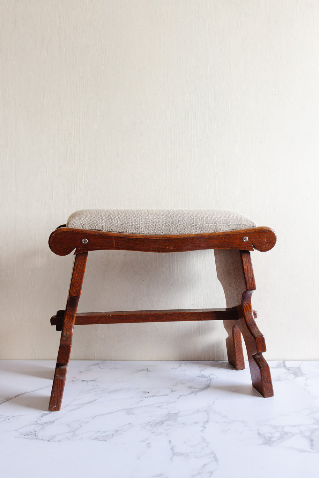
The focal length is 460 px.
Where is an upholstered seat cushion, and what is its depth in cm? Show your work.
Pixel: (158, 220)
Edges: (68, 220), (253, 221)
Size in pixels = √((253 − 68)² + (221 − 220)²) = 185 px
Actual size ≈ 37.0 cm
Distance from the camera = focal length × actual size ÷ size in pixels = 460 × 37.0 ÷ 185 = 92.0 cm
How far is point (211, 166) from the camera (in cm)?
119.0
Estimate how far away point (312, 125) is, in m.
1.191
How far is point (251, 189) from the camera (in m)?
1.190
